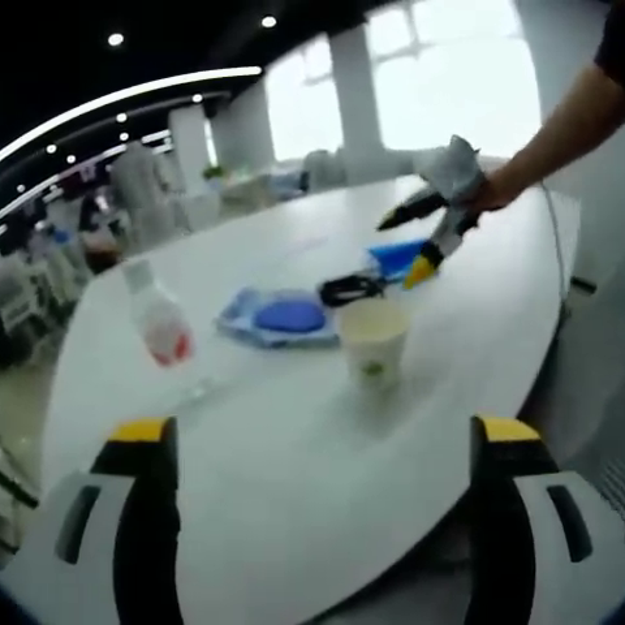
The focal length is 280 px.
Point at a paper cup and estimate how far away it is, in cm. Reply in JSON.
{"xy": [374, 326], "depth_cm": 27.1}
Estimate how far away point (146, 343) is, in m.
0.250
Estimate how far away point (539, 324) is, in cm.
31.5
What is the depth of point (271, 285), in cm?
52.6
